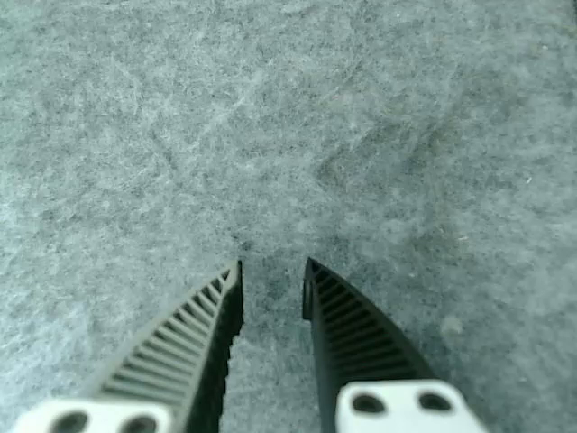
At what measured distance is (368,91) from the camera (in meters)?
0.16

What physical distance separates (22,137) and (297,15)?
0.404 ft

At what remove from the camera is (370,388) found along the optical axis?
0.08 metres

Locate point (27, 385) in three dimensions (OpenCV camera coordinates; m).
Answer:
(-0.094, 0.060, 0.147)

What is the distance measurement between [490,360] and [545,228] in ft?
0.16

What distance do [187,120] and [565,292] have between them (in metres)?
0.15

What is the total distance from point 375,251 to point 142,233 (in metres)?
0.09

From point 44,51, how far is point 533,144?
20.2 centimetres

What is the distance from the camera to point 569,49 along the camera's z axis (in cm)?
15.6

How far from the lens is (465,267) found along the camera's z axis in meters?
0.14

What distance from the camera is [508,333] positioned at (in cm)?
13.7

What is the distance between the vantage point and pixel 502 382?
0.13 meters

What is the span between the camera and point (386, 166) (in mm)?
152

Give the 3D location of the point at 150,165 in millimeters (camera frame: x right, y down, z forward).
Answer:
(-54, -21, 160)

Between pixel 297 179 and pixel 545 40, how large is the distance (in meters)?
0.11

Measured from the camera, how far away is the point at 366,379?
0.09 m

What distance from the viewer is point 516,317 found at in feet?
0.45

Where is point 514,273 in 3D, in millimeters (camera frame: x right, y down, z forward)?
(78, 19, 140)
